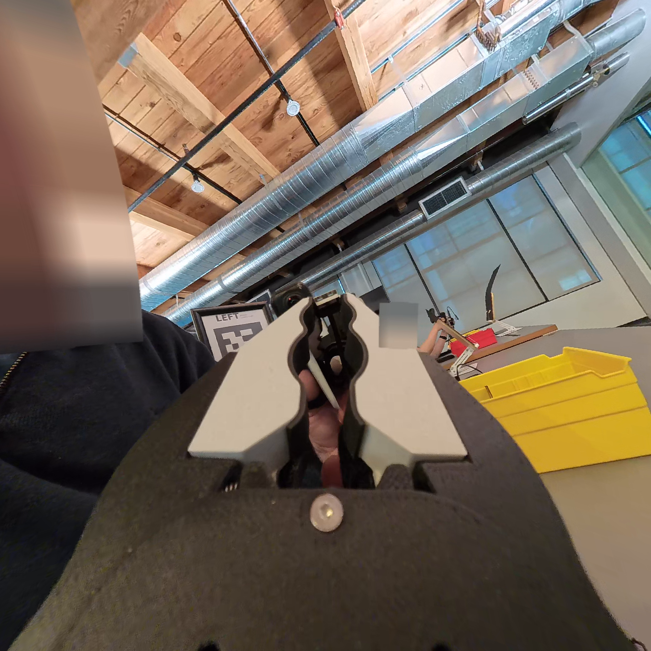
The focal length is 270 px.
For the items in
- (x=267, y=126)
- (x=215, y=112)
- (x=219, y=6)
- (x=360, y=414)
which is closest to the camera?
(x=360, y=414)

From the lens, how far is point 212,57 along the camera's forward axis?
2126 mm

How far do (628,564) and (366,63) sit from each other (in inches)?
126.09

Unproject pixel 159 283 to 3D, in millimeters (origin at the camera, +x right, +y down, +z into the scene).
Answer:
(-2123, -541, 3502)

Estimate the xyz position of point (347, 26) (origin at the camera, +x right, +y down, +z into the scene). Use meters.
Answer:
(0.165, -2.222, 2.033)

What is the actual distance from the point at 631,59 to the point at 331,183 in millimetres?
3218

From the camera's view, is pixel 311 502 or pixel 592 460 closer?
pixel 311 502

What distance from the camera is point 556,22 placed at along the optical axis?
2.20 metres

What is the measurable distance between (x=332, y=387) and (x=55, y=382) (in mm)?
246

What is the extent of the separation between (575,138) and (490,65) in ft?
8.31

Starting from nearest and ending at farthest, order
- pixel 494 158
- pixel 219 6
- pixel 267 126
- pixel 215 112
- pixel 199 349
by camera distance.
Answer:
pixel 199 349 → pixel 219 6 → pixel 215 112 → pixel 267 126 → pixel 494 158

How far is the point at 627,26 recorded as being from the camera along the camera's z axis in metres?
2.51

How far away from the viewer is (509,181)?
4.55m

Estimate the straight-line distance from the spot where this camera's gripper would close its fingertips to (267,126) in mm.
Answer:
3390

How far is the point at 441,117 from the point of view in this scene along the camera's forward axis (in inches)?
127.05

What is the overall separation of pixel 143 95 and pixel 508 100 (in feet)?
11.24

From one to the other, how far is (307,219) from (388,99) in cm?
152.6

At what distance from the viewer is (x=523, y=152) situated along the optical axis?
395.5 centimetres

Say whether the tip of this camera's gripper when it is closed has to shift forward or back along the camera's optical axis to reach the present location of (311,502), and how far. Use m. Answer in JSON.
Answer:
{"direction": "back", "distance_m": 0.101}

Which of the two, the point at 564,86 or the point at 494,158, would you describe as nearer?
the point at 564,86

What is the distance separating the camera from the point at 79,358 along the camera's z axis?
26.8 cm

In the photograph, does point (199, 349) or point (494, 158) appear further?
point (494, 158)

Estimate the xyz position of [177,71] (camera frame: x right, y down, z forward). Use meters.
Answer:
(-1.084, -1.854, 1.995)

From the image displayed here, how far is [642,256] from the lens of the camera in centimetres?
378.3

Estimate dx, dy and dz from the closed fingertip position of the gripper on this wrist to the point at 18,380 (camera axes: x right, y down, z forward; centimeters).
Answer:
(-25.1, 6.0, 7.0)

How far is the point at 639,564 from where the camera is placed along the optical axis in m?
0.19

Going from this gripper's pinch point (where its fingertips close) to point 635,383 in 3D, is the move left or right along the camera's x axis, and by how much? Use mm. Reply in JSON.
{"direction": "right", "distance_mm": 329}
